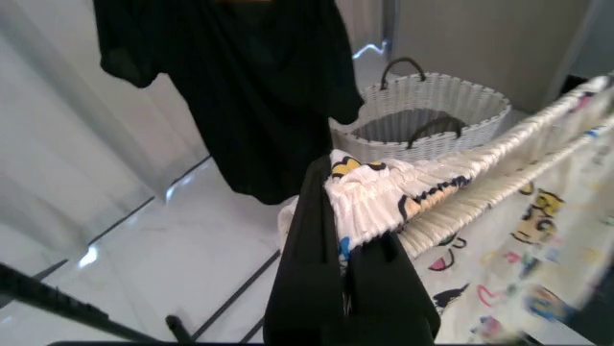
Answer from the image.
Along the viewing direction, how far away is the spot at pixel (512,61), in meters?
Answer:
1.35 metres
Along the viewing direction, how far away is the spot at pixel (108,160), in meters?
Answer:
1.32 metres
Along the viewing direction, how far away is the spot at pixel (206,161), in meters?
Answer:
1.62 metres
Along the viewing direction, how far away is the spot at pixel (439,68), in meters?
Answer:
1.61 metres
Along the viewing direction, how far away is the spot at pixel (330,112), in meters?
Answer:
0.63 metres
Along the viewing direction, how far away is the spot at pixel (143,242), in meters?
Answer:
1.38 metres
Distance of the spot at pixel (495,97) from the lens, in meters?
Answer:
0.91 metres
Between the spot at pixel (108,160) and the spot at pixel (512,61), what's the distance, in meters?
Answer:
1.79 metres
